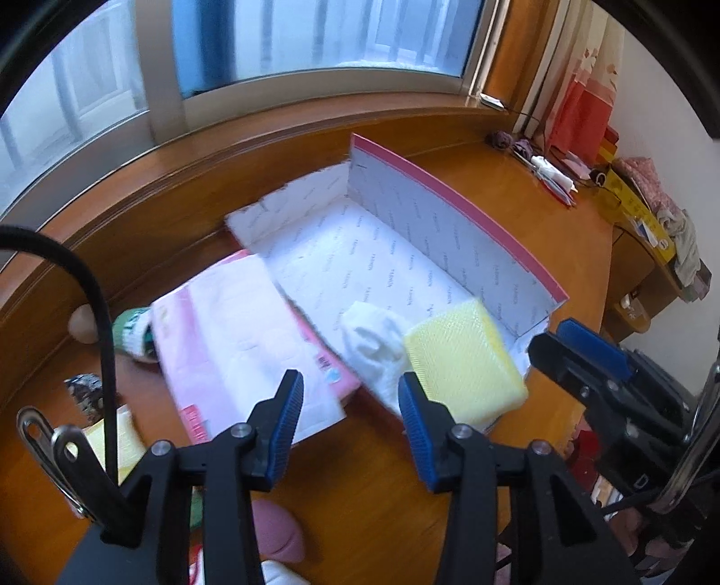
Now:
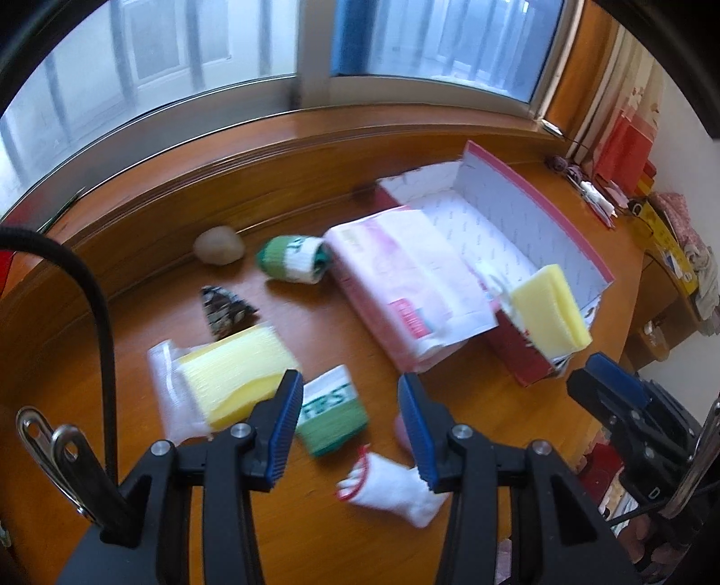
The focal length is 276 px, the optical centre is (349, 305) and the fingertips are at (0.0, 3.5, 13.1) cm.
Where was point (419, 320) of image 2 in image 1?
[205, 435]
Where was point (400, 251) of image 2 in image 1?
[201, 332]
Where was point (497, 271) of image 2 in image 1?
[374, 315]
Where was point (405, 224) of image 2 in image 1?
[225, 283]
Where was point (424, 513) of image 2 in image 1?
out of view
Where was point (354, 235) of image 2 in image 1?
[166, 313]
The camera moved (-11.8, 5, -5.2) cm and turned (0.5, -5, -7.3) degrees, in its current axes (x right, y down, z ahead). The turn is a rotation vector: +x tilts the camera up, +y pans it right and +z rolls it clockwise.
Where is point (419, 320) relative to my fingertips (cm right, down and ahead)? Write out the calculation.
In image 1: (205, 435)
Lens distortion: too large to triangulate
Depth ≈ 17.6 cm
Right of the camera = (x - centre x) * depth / focal length = (419 - 349) * 17.6 / 276 = 4.5 cm
Down from the camera = (y - centre y) * depth / focal length = (320 - 305) * 17.6 / 276 = 1.0 cm
From the fingertips = (right, down, depth) - fingertips = (4.5, 1.0, 17.6) - (0.0, 3.5, 13.1) = (4.5, -2.5, 4.5) cm
Between the fingers? no
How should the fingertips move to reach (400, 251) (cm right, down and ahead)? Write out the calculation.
In image 1: (201, 332)
Lens distortion: too large to triangulate
Depth ≈ 20.7 cm
Right of the camera ≈ 3.9 cm
Down from the camera ≈ -4.2 cm
From the fingertips = (right, down, depth) - fingertips = (3.9, -4.2, 20.7) - (0.0, 3.5, 13.1) = (3.9, -7.7, 7.6) cm
Between the fingers? no
